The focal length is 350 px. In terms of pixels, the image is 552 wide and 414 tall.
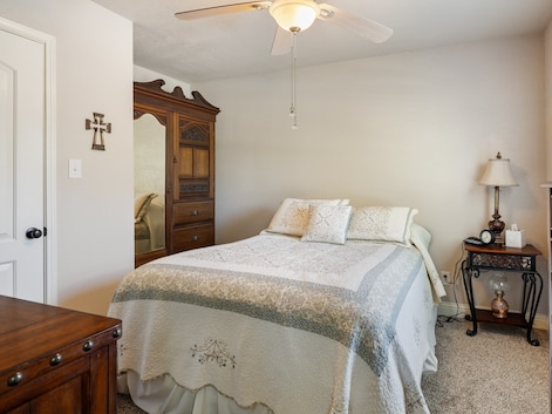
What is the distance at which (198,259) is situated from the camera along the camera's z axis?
2.08 m

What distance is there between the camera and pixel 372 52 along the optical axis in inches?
126

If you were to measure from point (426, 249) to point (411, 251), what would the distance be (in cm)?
26

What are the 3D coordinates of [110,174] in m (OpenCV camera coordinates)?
(-1.19, -0.24, 2.69)

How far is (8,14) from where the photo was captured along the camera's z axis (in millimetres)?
2130

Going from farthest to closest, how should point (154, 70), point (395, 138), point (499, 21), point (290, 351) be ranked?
point (154, 70)
point (395, 138)
point (499, 21)
point (290, 351)

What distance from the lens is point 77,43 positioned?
247 centimetres

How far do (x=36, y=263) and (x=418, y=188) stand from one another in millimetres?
2934

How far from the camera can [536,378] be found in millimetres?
1961

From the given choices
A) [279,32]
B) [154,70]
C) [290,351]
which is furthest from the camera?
[154,70]

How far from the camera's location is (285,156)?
12.6 feet

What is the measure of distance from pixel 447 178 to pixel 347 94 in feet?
4.18

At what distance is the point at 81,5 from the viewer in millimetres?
2496

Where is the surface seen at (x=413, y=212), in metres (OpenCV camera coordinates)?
(1.15, 0.05, 2.83)

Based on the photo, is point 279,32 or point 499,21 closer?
point 279,32

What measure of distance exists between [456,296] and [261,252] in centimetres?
191

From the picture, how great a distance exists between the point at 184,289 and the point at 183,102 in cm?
243

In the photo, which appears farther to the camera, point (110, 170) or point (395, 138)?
point (395, 138)

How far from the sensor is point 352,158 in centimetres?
345

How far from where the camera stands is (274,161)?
3912mm

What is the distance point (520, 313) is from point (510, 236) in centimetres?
67

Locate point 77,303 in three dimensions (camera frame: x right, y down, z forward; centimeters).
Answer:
(-132, 65, 250)

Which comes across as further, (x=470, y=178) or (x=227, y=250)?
(x=470, y=178)
